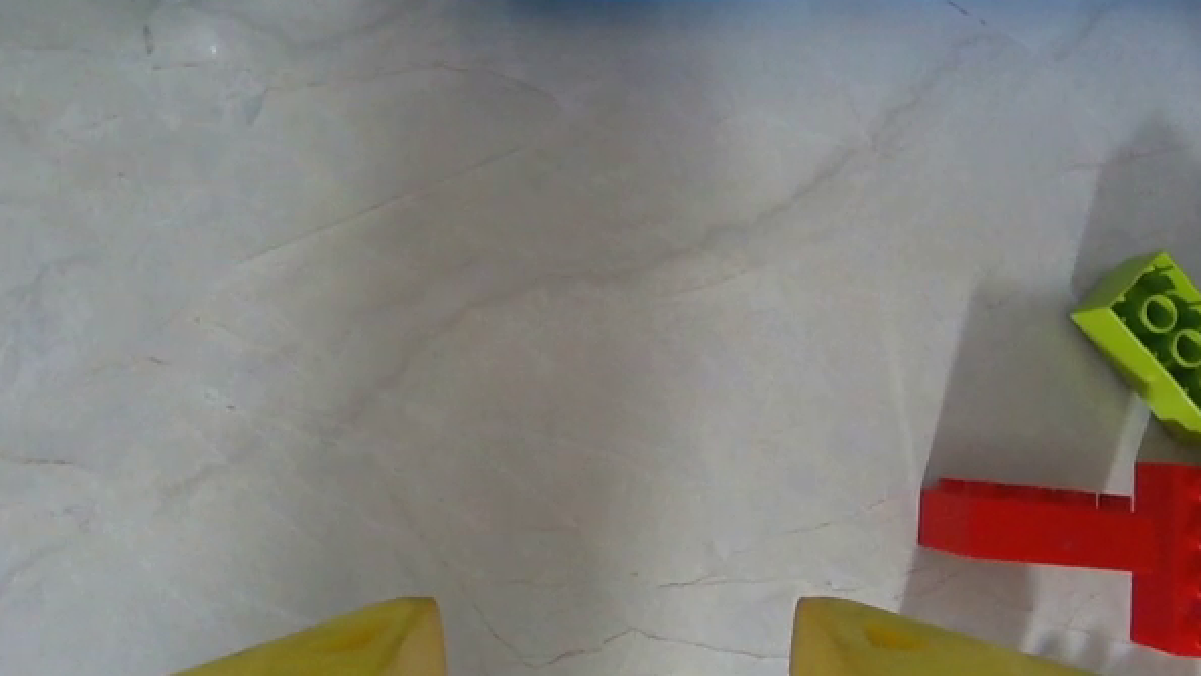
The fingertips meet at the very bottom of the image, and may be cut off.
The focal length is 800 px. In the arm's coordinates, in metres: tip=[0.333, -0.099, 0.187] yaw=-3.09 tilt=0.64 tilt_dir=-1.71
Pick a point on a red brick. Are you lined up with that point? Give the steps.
Red brick: at (1097, 533)
Going straight down, the gripper lands at: (539, 538)
Error right in the picture: about 0.173 m
Error up in the picture: about 0.001 m
Picture right, in the arm's axes = (cos(yaw), sin(yaw)) = (cos(-3.09), sin(-3.09)) = (-0.999, -0.052)
Picture up, in the arm's axes = (-sin(yaw), cos(yaw)) = (0.052, -0.999)
Move = error right * picture right + error up * picture up = 0.173 * (-0.999, -0.052) + 0.001 * (0.052, -0.999) = (-0.173, -0.010) m
Goal = tip + move = (0.333, -0.099) + (-0.173, -0.010) = (0.160, -0.109) m
Distance to move = sqrt((-0.173)^2 + (-0.010)^2) = 0.173 m
Lined up (within 0.02 m)? 0.173 >= 0.02, so no
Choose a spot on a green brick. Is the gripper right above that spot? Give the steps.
Green brick: at (1173, 348)
Going straight down, the gripper lands at: (539, 538)
Error right in the picture: about 0.216 m
Error up in the picture: about 0.062 m
Picture right, in the arm's axes = (cos(yaw), sin(yaw)) = (cos(-3.09), sin(-3.09)) = (-0.999, -0.052)
Picture up, in the arm's axes = (-sin(yaw), cos(yaw)) = (0.052, -0.999)
Move = error right * picture right + error up * picture up = 0.216 * (-0.999, -0.052) + 0.062 * (0.052, -0.999) = (-0.213, -0.073) m
Goal = tip + move = (0.333, -0.099) + (-0.213, -0.073) = (0.120, -0.172) m
Distance to move = sqrt((-0.213)^2 + (-0.073)^2) = 0.225 m
Lined up (within 0.02 m)? 0.225 >= 0.02, so no
